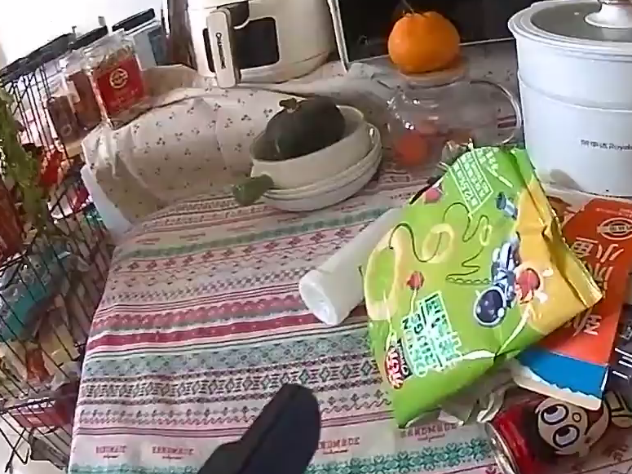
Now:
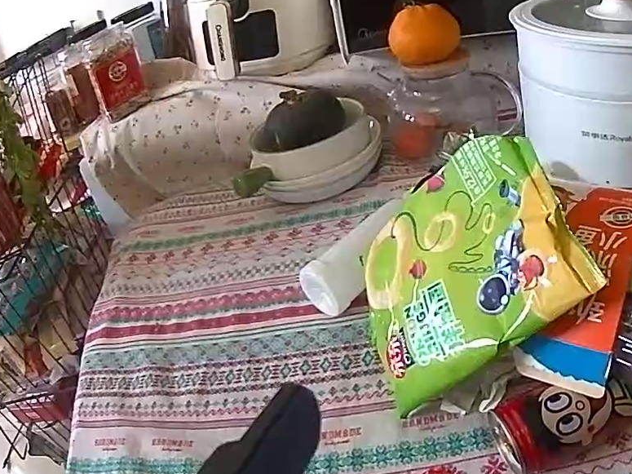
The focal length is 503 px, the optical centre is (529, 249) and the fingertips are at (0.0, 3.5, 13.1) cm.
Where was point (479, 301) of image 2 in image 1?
[476, 313]
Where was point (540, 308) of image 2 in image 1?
[536, 321]
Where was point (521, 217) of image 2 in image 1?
[518, 229]
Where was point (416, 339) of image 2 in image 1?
[413, 351]
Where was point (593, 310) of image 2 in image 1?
[589, 323]
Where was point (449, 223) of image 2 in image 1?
[447, 235]
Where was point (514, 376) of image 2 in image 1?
[510, 387]
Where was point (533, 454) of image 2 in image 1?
[530, 465]
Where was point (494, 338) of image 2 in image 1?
[491, 351]
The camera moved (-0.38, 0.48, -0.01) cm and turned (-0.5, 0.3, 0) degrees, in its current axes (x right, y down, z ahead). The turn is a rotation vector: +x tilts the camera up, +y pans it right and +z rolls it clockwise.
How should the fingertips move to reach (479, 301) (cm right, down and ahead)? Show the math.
In image 1: (476, 313)
Lens distortion: small
With the camera's turn undone = (476, 313) rotated by (0.5, -0.3, 0) degrees = (473, 309)
Disparity in y = 309 - 301 = 8 px, too small to triangulate
Depth by eye ~ 28.9 cm
Right of the camera = (x - centre x) * depth / focal length = (479 - 529) * 28.9 / 503 = -2.9 cm
Down from the camera = (y - centre y) * depth / focal length = (301 - 249) * 28.9 / 503 = 3.0 cm
From the fingertips = (right, down, depth) - fingertips = (-2.9, 3.0, 28.9) - (0.0, 3.5, 13.1) = (-2.9, -0.5, 15.8) cm
Would the fingertips close on that exact spot? no
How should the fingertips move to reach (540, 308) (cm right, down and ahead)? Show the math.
In image 1: (536, 321)
Lens distortion: small
With the camera's turn undone = (536, 321) rotated by (0.5, -0.3, 0) degrees = (533, 317)
Disparity in y = 317 - 308 = 9 px, too small to triangulate
Depth by eye ~ 26.1 cm
Right of the camera = (x - centre x) * depth / focal length = (540 - 529) * 26.1 / 503 = 0.6 cm
Down from the camera = (y - centre y) * depth / focal length = (308 - 249) * 26.1 / 503 = 3.1 cm
From the fingertips = (right, down, depth) - fingertips = (0.6, 3.1, 26.1) - (0.0, 3.5, 13.1) = (0.6, -0.4, 13.0) cm
Would the fingertips close on that exact spot? no
